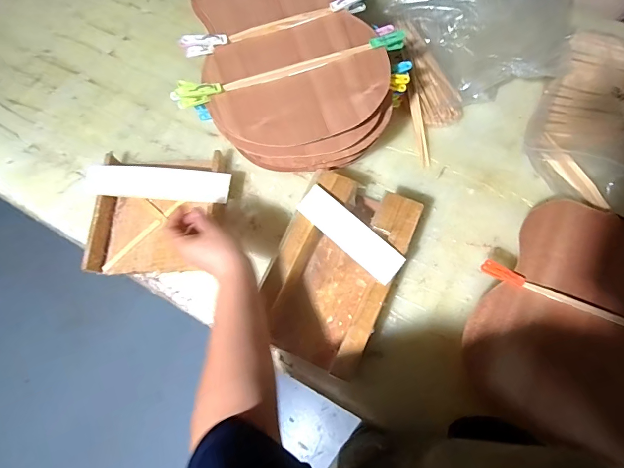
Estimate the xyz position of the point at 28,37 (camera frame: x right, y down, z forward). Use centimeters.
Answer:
(-59.0, -41.4, 82.5)

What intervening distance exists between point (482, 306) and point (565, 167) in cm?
29.2

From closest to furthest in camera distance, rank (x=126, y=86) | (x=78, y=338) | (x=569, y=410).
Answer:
(x=569, y=410) < (x=126, y=86) < (x=78, y=338)

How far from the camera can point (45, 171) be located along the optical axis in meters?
0.701

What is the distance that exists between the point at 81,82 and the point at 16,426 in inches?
55.82

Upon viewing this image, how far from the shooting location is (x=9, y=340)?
1.634m

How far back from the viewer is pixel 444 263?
0.538 m

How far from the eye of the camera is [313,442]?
1.220 m

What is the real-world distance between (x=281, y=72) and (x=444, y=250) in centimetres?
35.8

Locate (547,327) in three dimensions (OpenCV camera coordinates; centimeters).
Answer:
(30.4, 12.1, 42.6)

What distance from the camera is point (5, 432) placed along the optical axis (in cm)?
146.4

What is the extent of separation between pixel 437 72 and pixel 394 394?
21.00 inches

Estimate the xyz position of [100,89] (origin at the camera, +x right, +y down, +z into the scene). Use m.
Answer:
(-0.411, -0.284, 0.755)

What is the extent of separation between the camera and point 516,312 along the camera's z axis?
440mm

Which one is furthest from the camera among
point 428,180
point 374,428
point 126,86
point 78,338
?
point 78,338

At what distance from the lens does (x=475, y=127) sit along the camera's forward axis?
2.012ft

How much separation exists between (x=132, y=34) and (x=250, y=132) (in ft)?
1.652

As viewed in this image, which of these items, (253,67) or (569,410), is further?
(253,67)

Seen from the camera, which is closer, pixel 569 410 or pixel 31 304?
pixel 569 410

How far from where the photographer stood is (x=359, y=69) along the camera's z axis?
0.492 m

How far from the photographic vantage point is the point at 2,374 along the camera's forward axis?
61.73 inches

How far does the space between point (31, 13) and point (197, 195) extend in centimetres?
62.4

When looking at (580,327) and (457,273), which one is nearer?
(580,327)
